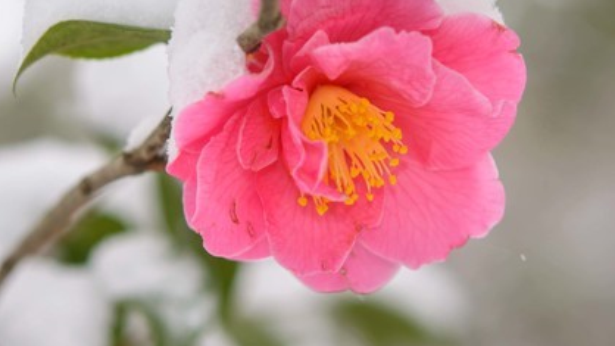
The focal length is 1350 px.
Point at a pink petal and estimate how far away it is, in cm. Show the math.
Pixel: (358, 5)
Endpoints: (292, 6), (436, 3)
Size in the image = √((436 − 292)² + (6 − 3)²) = 144 px
Physical size ≈ 2.8 cm
Depth = focal length × physical size ÷ size in the image = 1350 × 2.8 ÷ 144 = 26.2 cm
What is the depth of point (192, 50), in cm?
25.7
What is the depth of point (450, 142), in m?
0.287
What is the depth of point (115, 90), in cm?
41.7
